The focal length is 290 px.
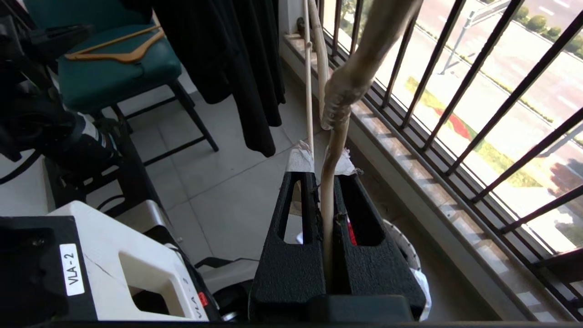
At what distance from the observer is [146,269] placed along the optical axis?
376mm

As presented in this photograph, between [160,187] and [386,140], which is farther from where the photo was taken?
[160,187]

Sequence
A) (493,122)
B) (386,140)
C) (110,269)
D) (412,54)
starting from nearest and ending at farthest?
1. (110,269)
2. (493,122)
3. (412,54)
4. (386,140)

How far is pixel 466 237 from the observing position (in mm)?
999

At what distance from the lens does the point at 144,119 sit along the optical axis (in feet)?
5.70

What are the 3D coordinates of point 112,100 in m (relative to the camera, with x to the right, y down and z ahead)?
(-0.654, -0.232, 1.072)

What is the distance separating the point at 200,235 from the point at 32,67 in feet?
3.51

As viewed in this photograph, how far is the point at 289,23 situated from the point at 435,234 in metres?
1.24

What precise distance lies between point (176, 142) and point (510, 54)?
1.50m

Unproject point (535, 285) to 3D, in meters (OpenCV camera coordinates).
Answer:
(0.752, 0.374, 0.900)

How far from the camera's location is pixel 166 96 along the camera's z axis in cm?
163.0

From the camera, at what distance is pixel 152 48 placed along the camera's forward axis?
42.99 inches

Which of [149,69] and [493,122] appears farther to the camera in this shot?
[149,69]

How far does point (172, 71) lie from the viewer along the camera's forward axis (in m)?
1.10

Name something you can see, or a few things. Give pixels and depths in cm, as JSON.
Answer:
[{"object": "teal chair", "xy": [119, 68], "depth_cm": 105.1}]

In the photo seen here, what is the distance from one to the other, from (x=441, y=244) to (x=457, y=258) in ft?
0.25

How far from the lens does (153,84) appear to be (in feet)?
3.62

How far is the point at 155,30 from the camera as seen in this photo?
3.761 feet
